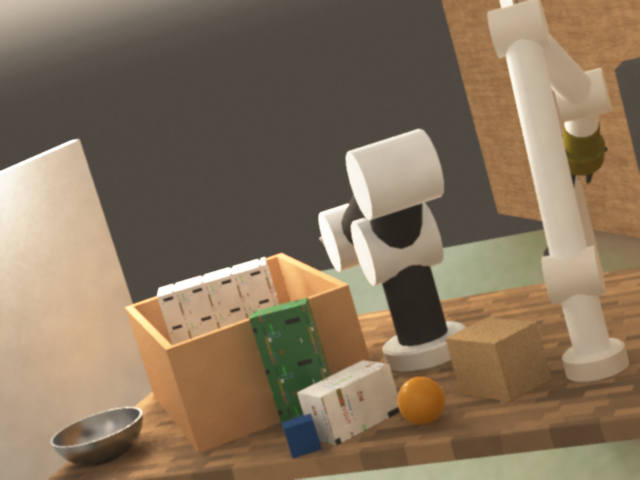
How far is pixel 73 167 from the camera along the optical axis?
2.72 meters

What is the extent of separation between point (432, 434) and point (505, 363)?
0.473 ft

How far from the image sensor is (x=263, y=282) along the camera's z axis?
233.5 centimetres

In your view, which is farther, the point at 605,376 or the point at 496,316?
the point at 496,316

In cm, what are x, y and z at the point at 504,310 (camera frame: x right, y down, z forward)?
(31.8, 12.1, 238.8)

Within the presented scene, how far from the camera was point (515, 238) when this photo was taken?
6.64 meters

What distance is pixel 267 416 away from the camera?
2139mm

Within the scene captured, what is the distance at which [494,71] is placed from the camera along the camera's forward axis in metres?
6.78

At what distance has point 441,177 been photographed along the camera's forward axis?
2051 mm

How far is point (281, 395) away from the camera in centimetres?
209.7

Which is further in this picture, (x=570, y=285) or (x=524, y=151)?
(x=524, y=151)

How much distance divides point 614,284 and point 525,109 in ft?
1.73

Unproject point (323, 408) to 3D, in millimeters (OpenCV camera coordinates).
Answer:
(5, 239, 1967)

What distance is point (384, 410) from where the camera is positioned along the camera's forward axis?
2.02 m

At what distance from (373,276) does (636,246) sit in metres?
3.91

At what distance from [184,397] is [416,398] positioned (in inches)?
15.02

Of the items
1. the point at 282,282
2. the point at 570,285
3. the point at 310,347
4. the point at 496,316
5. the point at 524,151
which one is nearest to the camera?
the point at 570,285

